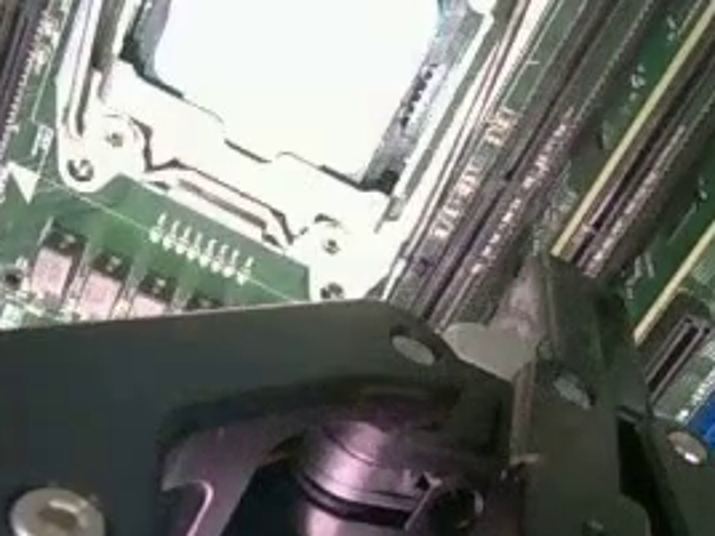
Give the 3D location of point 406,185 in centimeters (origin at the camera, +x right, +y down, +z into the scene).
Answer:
(1.0, -1.6, 21.2)

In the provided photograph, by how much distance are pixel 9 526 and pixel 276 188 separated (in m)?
0.145

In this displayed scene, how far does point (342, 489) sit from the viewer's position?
114 mm

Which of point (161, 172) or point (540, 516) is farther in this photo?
point (161, 172)

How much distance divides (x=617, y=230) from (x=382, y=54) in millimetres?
58

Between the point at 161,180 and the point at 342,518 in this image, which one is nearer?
the point at 342,518

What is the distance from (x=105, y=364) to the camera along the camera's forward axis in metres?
0.094

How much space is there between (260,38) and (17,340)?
0.389 feet

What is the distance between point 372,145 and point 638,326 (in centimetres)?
6.1

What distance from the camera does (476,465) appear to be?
0.116m

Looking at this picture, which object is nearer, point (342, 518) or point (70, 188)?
point (342, 518)

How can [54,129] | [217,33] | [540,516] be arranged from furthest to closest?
[54,129]
[217,33]
[540,516]

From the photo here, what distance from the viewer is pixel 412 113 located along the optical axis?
0.204 metres

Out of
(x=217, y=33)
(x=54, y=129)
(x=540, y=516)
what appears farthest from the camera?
(x=54, y=129)

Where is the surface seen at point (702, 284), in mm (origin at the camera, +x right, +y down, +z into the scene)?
(72, 3, 215)

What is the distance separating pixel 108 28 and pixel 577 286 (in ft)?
0.340

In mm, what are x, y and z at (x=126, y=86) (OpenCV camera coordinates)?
(-42, -33, 209)

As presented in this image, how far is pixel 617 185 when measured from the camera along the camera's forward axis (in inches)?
8.10

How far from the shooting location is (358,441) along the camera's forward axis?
113 mm

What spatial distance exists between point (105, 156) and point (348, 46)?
0.055 m

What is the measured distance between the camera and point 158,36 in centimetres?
20.5

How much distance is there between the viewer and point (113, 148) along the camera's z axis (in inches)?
8.50

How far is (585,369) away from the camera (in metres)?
0.137
